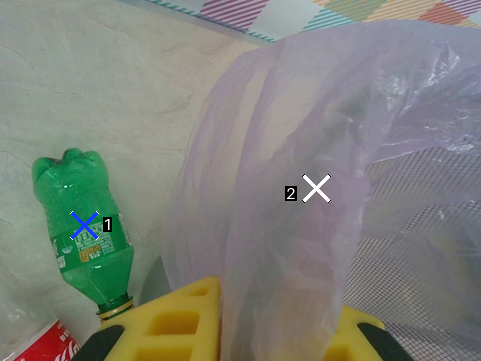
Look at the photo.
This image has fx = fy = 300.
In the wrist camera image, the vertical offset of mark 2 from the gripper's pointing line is 3.9 cm up.
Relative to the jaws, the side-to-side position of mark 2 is 1.9 cm to the right.
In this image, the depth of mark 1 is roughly 24.4 cm.
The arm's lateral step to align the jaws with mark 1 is 12.7 cm to the left.
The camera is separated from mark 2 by 7.3 cm.
